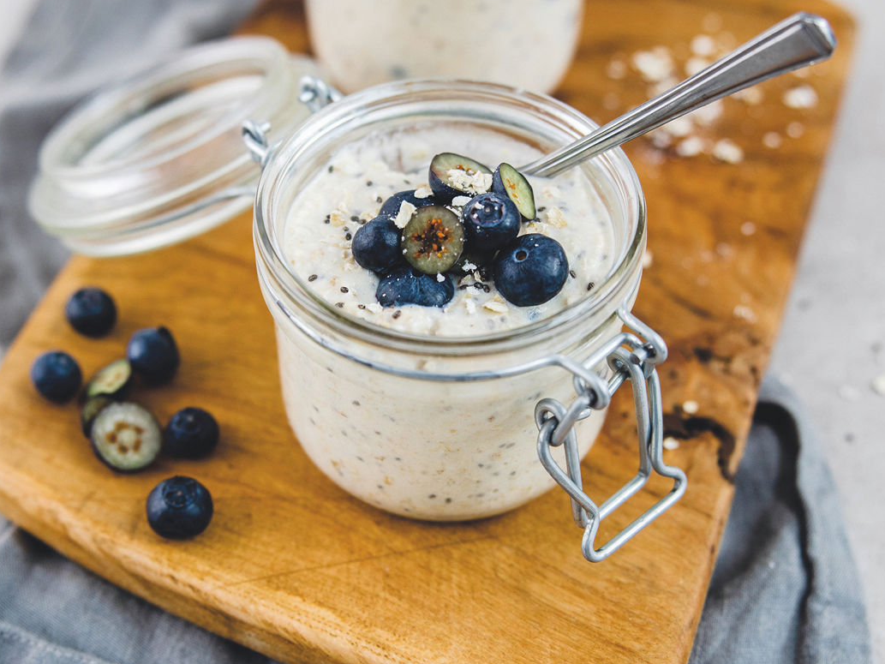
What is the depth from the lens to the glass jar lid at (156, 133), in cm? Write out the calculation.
Edges: (32, 215), (319, 72)
Physical size across the view ≈ 8.1 cm
Size in the image = √((319 − 32)² + (215 − 72)²) = 321 px
Focal length ≈ 1720 px
Distance = focal length × physical size ÷ size in the image = 1720 × 8.1 ÷ 321 = 43.4 cm
